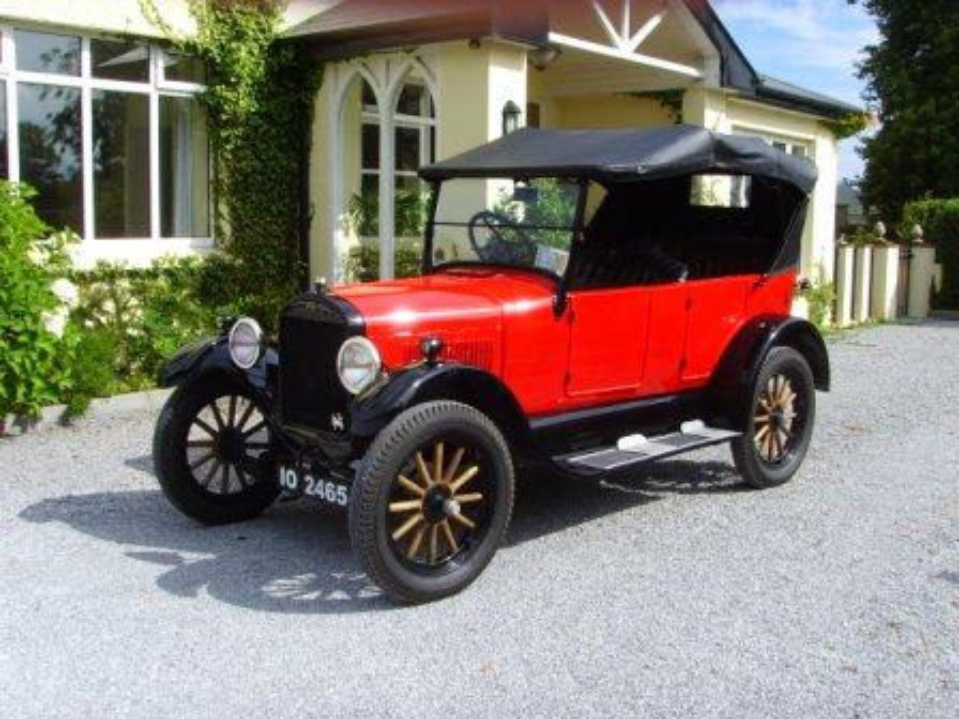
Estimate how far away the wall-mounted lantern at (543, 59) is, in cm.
950.0
